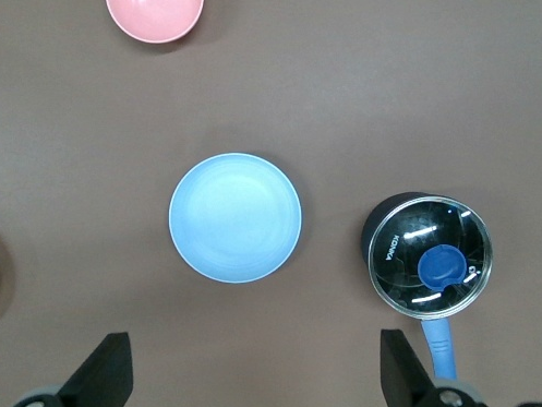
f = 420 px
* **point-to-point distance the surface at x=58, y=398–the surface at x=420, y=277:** 0.483 metres
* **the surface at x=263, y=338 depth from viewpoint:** 0.687 metres
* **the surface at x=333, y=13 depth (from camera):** 0.611 metres
